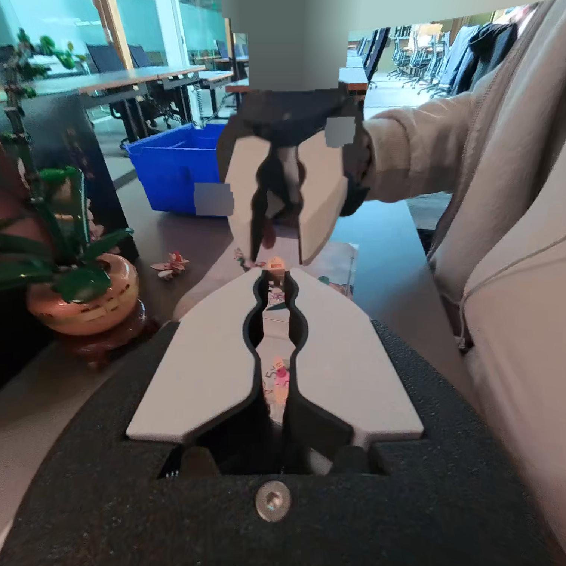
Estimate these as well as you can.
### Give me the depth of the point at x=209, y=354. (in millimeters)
82 mm

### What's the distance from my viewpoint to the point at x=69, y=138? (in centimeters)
28.2 cm

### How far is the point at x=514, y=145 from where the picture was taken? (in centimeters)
25.0 cm

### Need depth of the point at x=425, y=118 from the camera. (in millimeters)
318 mm

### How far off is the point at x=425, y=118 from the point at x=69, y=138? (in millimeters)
349 mm

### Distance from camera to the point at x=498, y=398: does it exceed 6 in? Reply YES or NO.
YES

